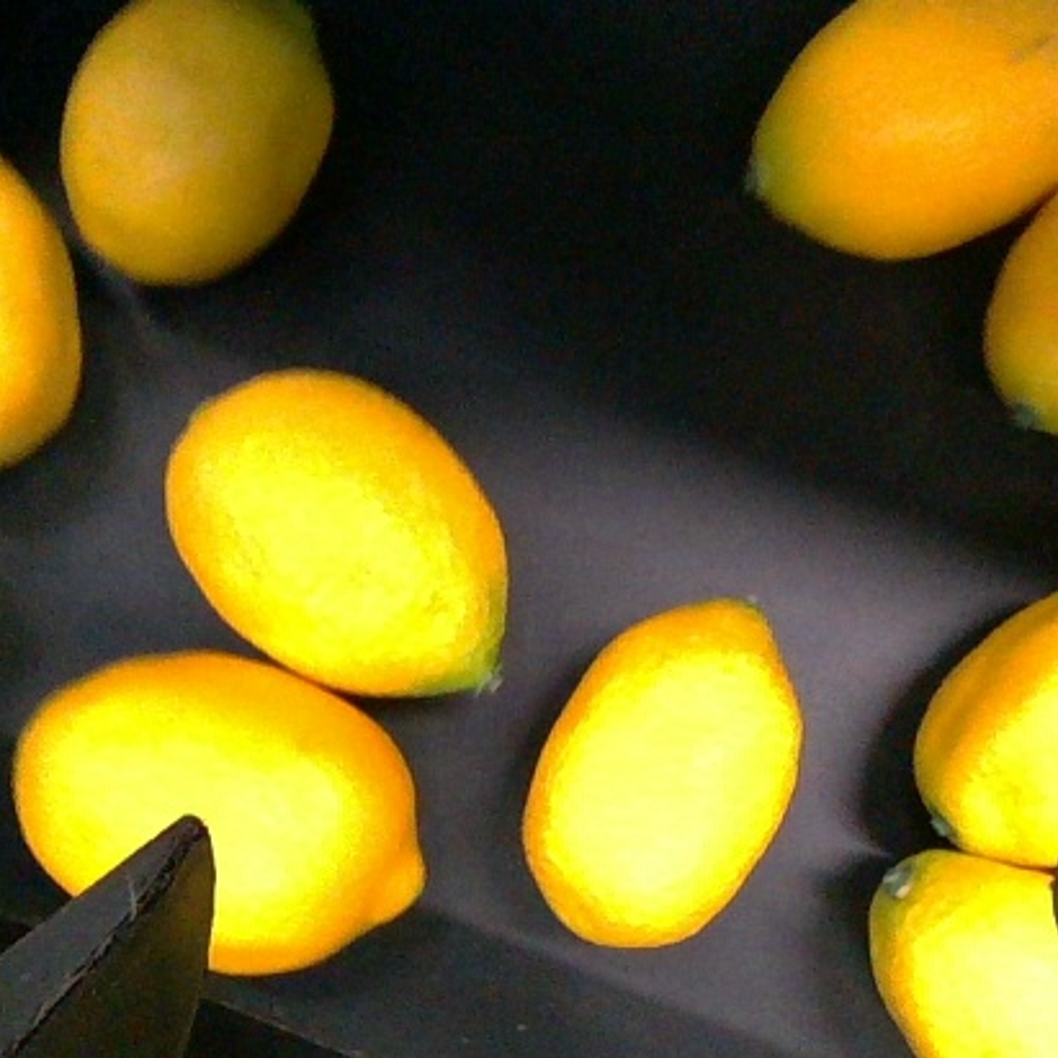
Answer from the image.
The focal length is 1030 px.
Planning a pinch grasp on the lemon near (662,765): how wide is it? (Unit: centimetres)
Close to 5.2 cm.
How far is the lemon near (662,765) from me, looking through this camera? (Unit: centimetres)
Somewhere near 20.9 cm.
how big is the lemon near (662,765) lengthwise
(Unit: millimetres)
I'd put the lemon near (662,765) at 80 mm.
